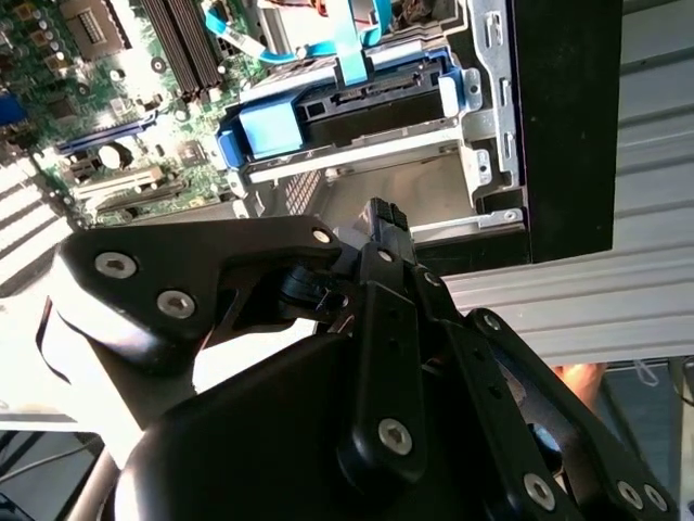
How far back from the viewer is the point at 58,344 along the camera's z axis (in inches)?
2.97

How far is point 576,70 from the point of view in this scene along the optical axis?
0.512 ft

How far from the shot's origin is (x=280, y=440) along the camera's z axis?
0.211 feet

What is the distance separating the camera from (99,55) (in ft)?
1.085

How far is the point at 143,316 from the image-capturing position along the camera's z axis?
2.76 inches

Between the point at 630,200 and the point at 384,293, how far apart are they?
0.348 meters

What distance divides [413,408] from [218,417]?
0.107 feet

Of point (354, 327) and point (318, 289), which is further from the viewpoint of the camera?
point (318, 289)

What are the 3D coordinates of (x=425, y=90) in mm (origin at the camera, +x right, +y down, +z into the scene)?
(35, -73, 187)

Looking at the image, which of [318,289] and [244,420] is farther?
[318,289]

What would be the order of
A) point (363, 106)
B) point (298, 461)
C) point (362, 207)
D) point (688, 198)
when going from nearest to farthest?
point (298, 461)
point (363, 106)
point (362, 207)
point (688, 198)

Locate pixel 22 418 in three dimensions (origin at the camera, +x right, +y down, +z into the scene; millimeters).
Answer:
(-436, 216, 572)

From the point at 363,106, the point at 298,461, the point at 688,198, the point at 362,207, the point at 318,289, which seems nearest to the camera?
the point at 298,461

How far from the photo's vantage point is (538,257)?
20.0 cm

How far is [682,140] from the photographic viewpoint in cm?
32.7

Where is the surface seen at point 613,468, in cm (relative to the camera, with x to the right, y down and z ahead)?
(5.4, 4.3, 8.6)

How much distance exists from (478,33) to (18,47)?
0.363 meters

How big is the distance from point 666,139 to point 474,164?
0.235 m

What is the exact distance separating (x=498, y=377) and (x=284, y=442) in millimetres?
50

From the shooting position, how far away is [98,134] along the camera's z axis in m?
0.367

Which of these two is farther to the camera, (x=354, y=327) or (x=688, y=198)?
(x=688, y=198)

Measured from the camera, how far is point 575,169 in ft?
0.577

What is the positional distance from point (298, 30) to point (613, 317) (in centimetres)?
39.1
